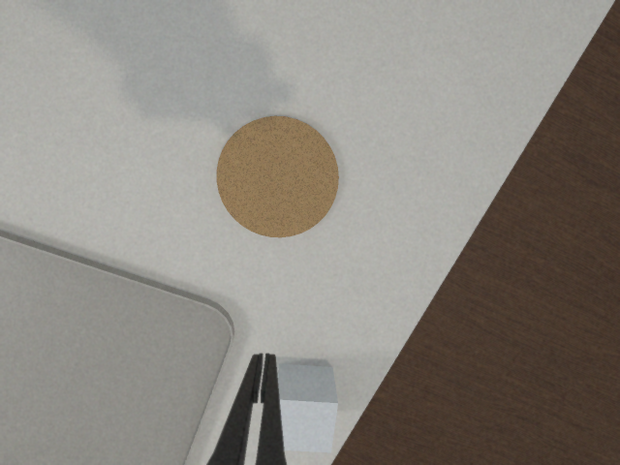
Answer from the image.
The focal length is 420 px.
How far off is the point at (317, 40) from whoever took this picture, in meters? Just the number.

0.336

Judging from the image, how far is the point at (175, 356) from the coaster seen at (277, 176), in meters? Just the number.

0.202

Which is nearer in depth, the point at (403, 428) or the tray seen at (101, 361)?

tray seen at (101, 361)

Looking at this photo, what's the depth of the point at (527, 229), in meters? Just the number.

1.271

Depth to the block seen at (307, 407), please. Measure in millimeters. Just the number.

370

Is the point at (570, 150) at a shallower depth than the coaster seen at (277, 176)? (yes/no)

No.

